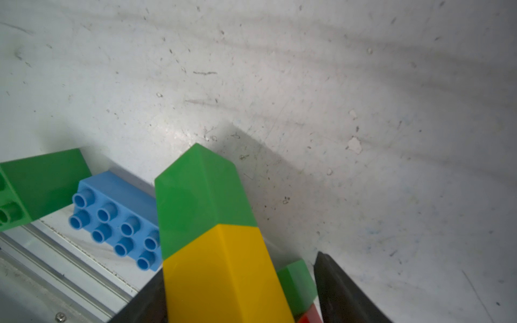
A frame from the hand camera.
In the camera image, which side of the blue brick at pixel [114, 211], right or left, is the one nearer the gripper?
right
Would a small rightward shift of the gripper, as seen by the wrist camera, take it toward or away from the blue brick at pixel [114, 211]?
away from
